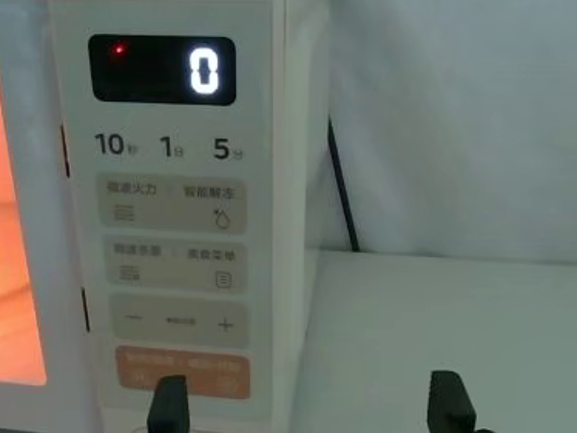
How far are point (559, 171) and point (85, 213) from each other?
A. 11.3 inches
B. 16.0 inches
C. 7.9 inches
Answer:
B. 16.0 inches
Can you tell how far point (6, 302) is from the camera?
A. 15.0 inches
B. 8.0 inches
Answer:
A. 15.0 inches
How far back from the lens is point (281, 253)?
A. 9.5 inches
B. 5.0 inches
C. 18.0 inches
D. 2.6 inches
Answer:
A. 9.5 inches
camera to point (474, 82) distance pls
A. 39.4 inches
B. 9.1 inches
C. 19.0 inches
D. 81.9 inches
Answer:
C. 19.0 inches
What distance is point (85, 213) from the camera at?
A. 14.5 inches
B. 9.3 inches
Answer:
B. 9.3 inches
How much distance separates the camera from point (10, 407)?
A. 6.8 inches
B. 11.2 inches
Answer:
B. 11.2 inches
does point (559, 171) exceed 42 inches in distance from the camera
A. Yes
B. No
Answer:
B. No
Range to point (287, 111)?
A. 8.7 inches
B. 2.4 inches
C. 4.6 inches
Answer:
A. 8.7 inches
